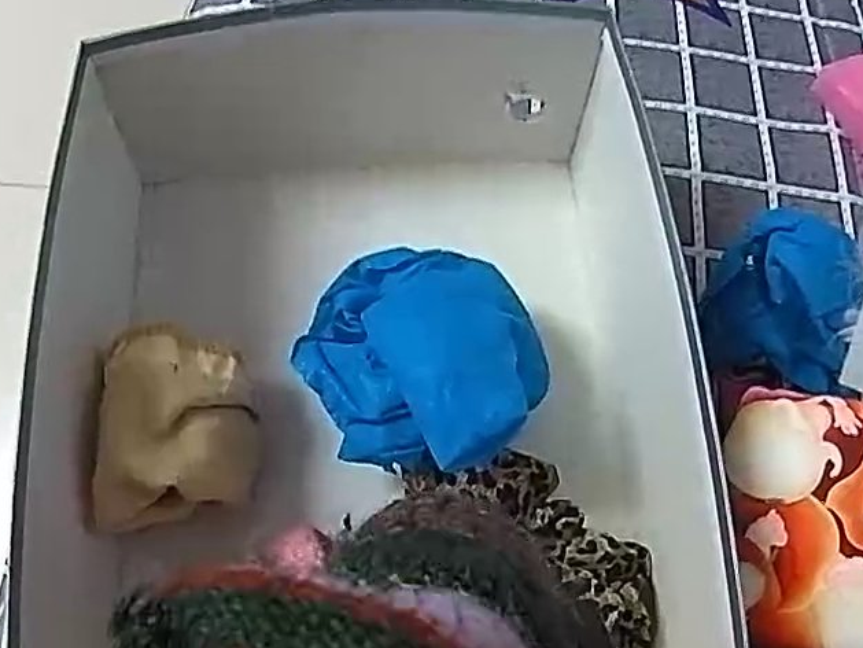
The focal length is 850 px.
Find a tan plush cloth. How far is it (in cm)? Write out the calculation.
Location: (179, 426)
Edges: (174, 328), (174, 519)
Span in the image = 519 - 328 = 191 px
Real span ~ 6.7 cm
Depth = focal length * real span / span in the image = 850 * 6.7 / 191 = 29.8 cm
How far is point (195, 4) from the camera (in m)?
0.418
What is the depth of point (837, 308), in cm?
27.5
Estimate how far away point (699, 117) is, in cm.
38.1
